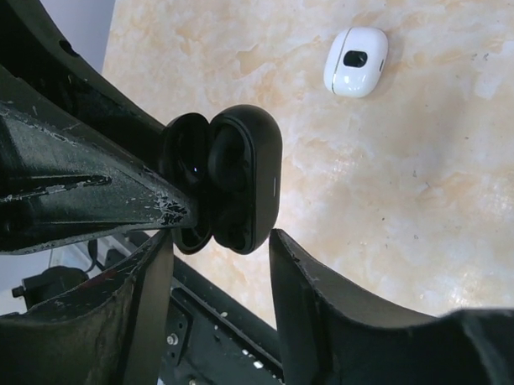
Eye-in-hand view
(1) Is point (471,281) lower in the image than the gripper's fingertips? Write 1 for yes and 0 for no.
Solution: 1
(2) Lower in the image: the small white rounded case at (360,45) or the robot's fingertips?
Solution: the robot's fingertips
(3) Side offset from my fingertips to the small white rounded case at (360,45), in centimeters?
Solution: 10.3 centimeters to the right
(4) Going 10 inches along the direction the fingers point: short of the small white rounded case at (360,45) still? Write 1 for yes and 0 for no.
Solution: 0
